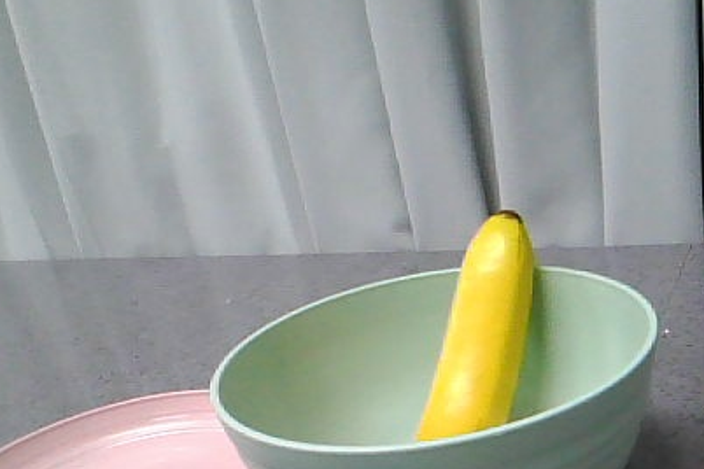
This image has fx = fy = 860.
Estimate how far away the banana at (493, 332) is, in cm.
43.0
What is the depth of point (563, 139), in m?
0.785
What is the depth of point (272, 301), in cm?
78.7
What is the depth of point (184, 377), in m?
0.654
